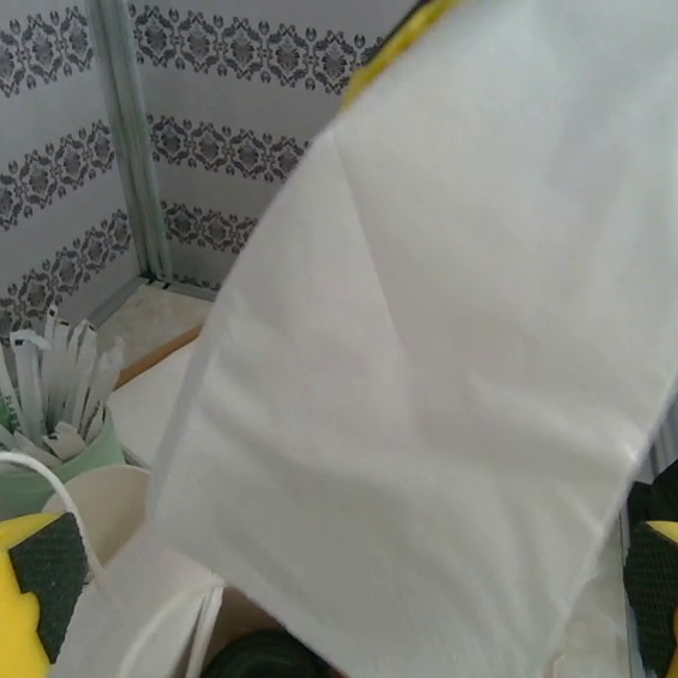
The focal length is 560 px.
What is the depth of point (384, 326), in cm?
15.4
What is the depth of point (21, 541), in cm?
7.9
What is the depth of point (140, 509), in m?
0.44
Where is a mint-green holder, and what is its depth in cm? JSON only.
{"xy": [23, 490], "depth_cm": 41.9}
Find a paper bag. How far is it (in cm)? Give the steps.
Position in the image: (459, 317)
Endpoints: (277, 198), (675, 383)
Span in the image = √((675 - 277)² + (383 - 198)²) = 439 px
Real span ≈ 11.4 cm
Depth = focal length · real span / span in the image = 560 · 11.4 / 439 = 14.5 cm
